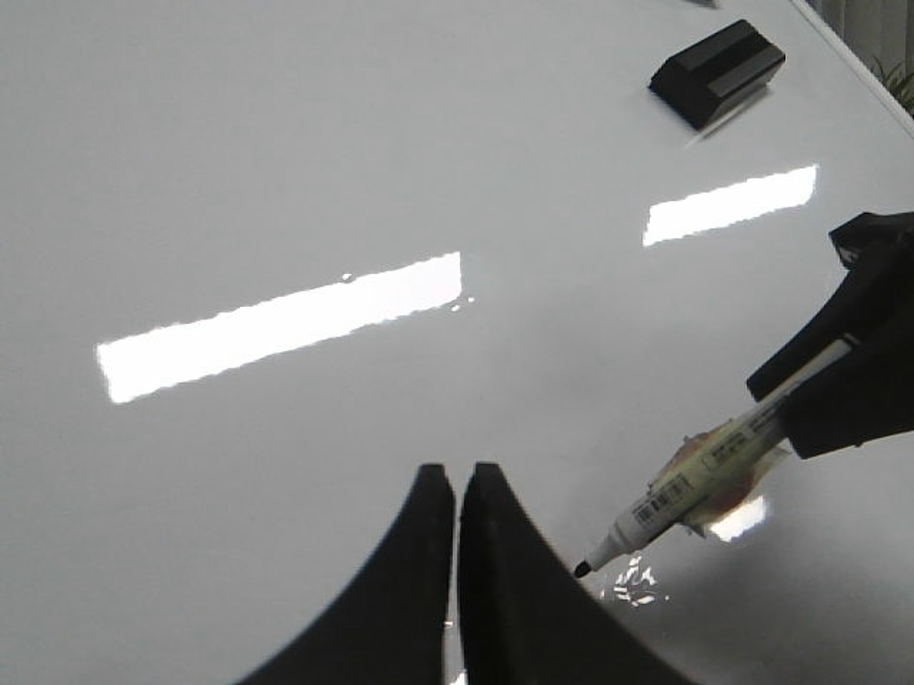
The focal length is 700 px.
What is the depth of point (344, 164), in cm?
36.7
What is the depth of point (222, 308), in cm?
29.9
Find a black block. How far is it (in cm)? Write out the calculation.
Location: (717, 73)
Opposite edges: (695, 44), (740, 101)
Size in pixels = sqrt((740 - 695)**2 + (101 - 44)**2) = 73 px
Physical size ~ 5.2 cm
Depth = focal length * physical size / size in pixels = 700 * 5.2 / 73 = 49.9 cm
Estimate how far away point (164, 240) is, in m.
0.307
